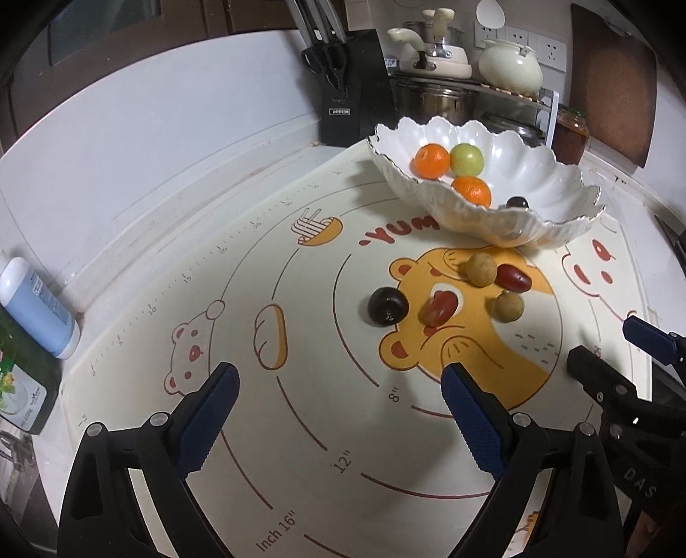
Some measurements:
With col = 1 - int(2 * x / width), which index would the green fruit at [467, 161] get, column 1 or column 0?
Column 0.
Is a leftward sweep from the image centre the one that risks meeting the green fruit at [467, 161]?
No.
